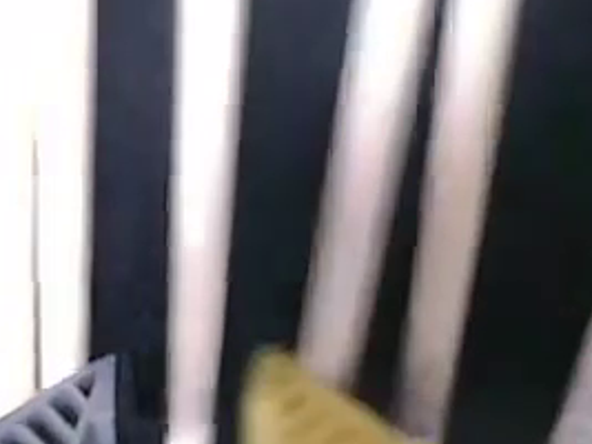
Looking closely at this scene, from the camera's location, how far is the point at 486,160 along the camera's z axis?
10.9 cm

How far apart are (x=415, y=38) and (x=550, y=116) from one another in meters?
0.017

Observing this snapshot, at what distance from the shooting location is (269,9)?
9.9 centimetres

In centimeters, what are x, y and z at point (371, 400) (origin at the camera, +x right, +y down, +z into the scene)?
(0.9, 2.2, 12.6)

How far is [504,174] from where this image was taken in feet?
0.363

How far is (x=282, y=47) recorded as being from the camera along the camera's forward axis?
0.101 m

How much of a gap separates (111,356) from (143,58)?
0.125 feet

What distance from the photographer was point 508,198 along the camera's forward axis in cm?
11.2

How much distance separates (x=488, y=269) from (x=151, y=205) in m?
0.039

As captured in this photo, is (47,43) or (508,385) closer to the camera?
(47,43)

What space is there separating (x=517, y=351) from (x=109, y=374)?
1.89 inches

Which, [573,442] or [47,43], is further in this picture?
[573,442]

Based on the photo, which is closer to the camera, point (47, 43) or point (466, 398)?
point (47, 43)

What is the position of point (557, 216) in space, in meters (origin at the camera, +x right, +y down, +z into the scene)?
(0.028, -0.001, 0.113)

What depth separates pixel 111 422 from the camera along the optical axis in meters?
0.117

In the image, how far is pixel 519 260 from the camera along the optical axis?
0.380ft

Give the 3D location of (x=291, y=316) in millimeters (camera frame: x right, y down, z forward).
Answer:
(-1, 11, 118)

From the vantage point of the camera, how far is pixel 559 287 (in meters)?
0.117

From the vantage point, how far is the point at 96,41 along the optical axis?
0.325 ft

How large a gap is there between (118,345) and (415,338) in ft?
0.115
